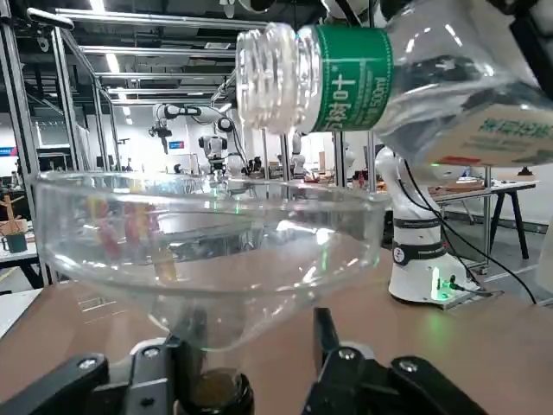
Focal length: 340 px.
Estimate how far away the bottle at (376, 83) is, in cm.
20.4
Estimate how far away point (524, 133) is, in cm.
21.8
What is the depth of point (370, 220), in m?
0.12
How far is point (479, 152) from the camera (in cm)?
23.2
